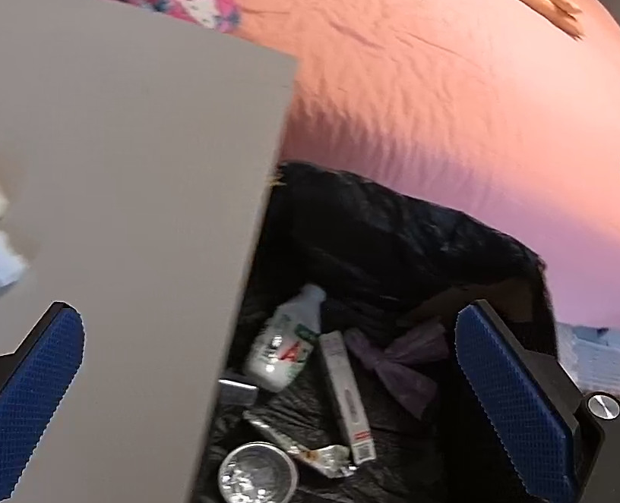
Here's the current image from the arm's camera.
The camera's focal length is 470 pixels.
the point at <400, 159>/the point at <324, 261> closer to camera:
the point at <324, 261>
farther item, the point at <386, 391> vs the point at <588, 385>:
the point at <588, 385>
the point at <466, 342> range from camera:
0.11 meters
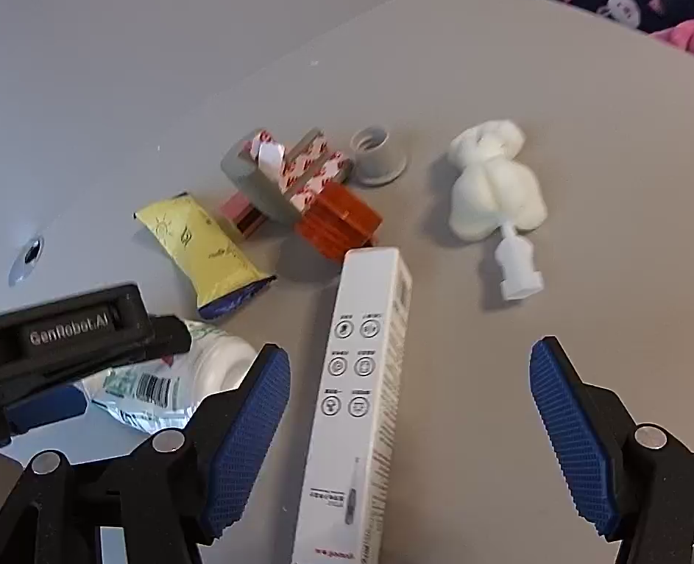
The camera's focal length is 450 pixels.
the point at <564, 434>/the point at <430, 116> closer to camera:
the point at <564, 434>
farther item, the point at <327, 462> vs the point at <156, 301>:
the point at <156, 301>
the point at <684, 103> range from camera:
0.22 meters
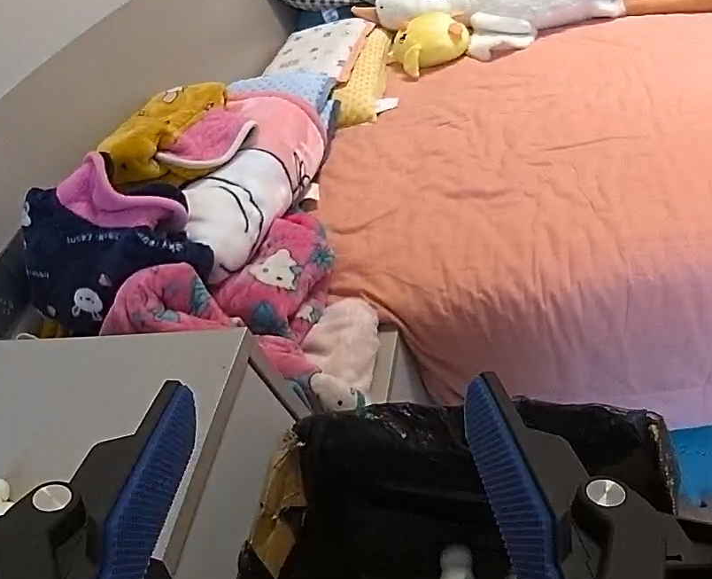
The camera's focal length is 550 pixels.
the point at <595, 23>/the point at <539, 490> closer to camera:
the point at <539, 490>
farther item, the point at <105, 418> vs the point at <301, 204>:
the point at <301, 204>
the point at <599, 204> range from camera:
0.80 meters
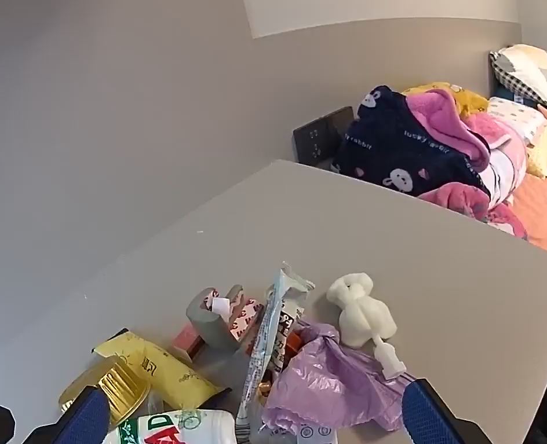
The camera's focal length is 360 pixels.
the point at <523, 182>/the point at <261, 374> closer to camera:
the point at <261, 374>
farther item, the point at <101, 338> vs the point at <270, 212>:
the point at <270, 212>
the point at <530, 353> range from camera:
0.23 meters
